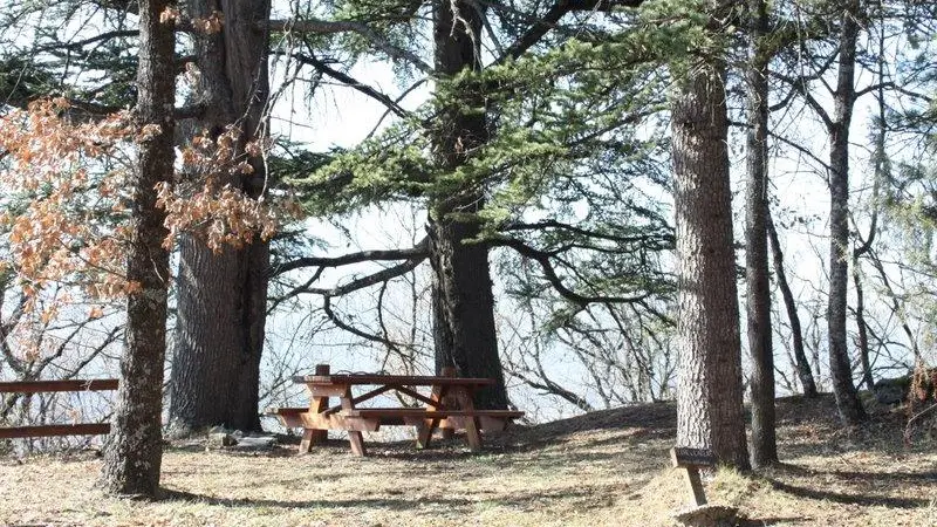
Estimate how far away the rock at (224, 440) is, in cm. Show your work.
Edges: (207, 440), (237, 440)
Real size ≈ 34.0 cm
Size in the image = 237 - 207 = 30 px
Focal length ≈ 1100 px
Depth = focal length · real size / size in the image = 1100 · 34.0 / 30 = 1246.7 cm
